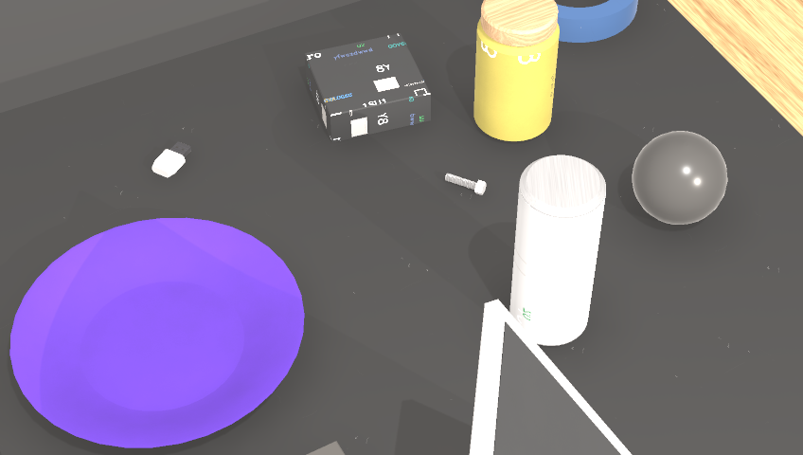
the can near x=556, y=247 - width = 2.0 inches
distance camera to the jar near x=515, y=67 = 39.4 inches
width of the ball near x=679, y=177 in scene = 2.5 inches
